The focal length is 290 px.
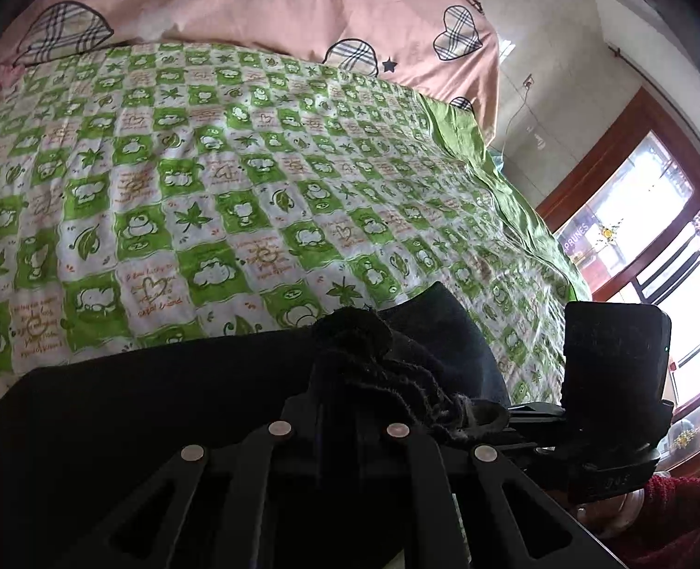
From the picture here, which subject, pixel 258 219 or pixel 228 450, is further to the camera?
pixel 258 219

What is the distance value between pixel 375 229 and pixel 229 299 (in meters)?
0.158

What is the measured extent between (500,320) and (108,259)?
373 mm

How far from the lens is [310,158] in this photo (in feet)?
0.956

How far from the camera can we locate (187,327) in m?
0.141

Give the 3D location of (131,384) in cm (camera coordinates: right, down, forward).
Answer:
(-9.1, 4.0, 8.8)

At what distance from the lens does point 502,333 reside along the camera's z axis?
291 mm

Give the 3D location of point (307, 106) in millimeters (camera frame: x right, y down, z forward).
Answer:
(-57, -257, 352)

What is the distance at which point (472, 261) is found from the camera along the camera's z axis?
0.344 meters

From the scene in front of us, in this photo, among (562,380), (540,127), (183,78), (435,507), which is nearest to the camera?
(435,507)

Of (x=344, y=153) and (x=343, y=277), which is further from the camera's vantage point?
(x=344, y=153)

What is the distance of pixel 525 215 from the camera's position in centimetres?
59.9

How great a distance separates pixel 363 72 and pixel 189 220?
53.4 centimetres

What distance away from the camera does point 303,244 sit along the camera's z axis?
0.709 ft

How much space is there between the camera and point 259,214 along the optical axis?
8.39 inches

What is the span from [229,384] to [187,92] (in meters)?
0.320

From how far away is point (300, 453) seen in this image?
0.066 meters

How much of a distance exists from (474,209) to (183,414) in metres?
0.489

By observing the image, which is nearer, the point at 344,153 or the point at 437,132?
the point at 344,153

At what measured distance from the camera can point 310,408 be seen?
8.6 cm

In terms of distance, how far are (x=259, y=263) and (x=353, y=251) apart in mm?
82

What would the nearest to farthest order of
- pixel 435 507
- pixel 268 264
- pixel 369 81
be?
pixel 435 507
pixel 268 264
pixel 369 81

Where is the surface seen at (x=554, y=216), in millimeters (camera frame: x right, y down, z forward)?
(1059, -365, 1186)
